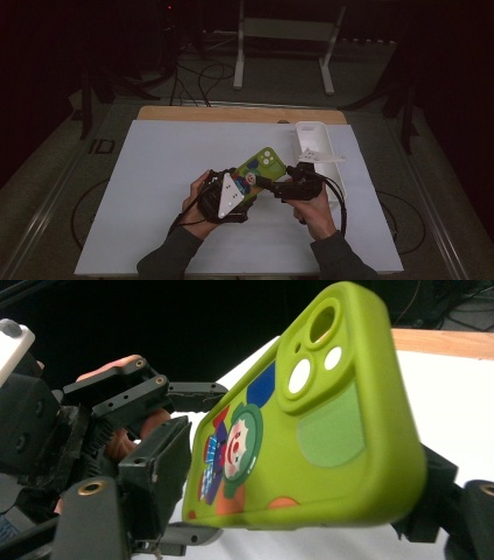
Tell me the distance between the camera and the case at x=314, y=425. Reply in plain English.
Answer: The case at x=314, y=425 sits about 6.4 centimeters away.
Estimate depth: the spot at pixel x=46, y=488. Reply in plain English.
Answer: Somewhere near 11.2 centimeters.
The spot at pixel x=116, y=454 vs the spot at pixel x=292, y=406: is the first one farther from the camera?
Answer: Yes.
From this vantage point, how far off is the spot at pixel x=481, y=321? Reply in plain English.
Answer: Close to 131.9 centimeters.
